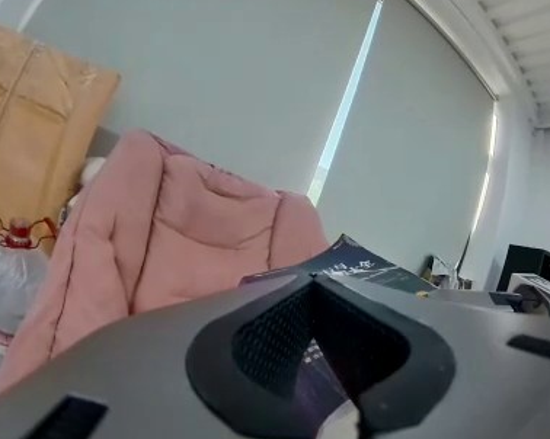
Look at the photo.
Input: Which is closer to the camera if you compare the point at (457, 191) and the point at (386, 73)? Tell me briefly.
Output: The point at (386, 73) is closest.
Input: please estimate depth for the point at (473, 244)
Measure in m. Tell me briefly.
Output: I'd say 1.56 metres.
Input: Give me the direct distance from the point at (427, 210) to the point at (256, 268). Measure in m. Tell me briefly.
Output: My estimate is 1.29 metres.
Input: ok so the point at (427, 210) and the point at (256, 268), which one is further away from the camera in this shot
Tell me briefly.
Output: The point at (427, 210).
